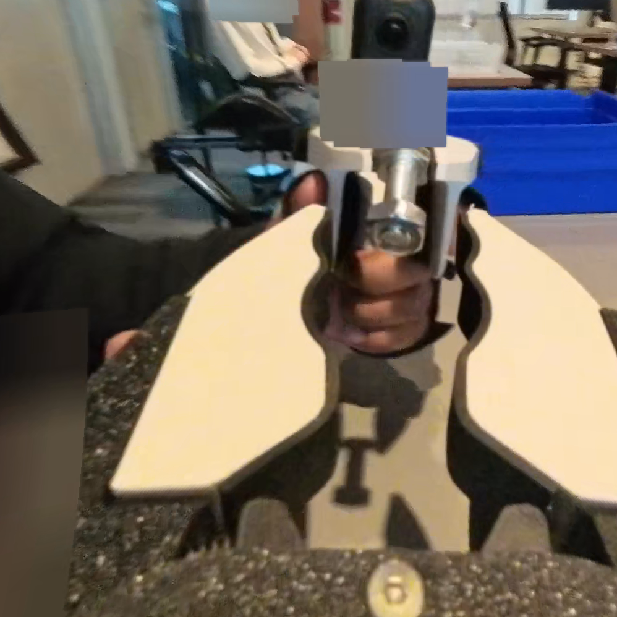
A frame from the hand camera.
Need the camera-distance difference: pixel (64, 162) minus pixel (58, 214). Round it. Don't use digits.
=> Two hundred forty-seven centimetres
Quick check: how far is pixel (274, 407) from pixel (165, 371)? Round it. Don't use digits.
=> Two centimetres
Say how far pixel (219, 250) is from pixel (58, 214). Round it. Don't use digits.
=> Eighteen centimetres
